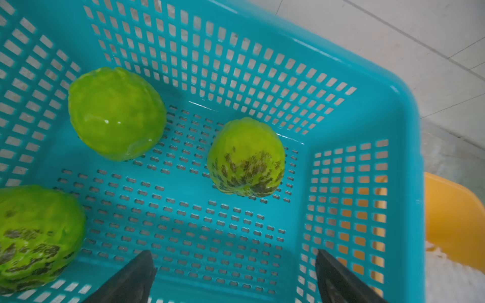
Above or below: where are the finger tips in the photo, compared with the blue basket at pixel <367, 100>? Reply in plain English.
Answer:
The finger tips appear below the blue basket at pixel <367, 100> in the photo.
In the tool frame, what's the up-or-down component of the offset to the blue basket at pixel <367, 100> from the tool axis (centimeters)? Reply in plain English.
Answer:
In the gripper frame, the vertical correction needed to align with the blue basket at pixel <367, 100> is 6.2 centimeters up.
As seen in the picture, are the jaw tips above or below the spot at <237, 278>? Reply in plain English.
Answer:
The jaw tips appear above the spot at <237, 278> in the picture.
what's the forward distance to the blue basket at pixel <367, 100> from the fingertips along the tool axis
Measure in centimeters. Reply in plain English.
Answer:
Moving straight along its axis, the tool tip reaches the level of the blue basket at pixel <367, 100> after 10.5 centimeters.
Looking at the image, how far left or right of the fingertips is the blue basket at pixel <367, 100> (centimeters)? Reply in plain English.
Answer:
The horizontal offset in the image from the tool tip to the blue basket at pixel <367, 100> is 12.5 centimeters right.
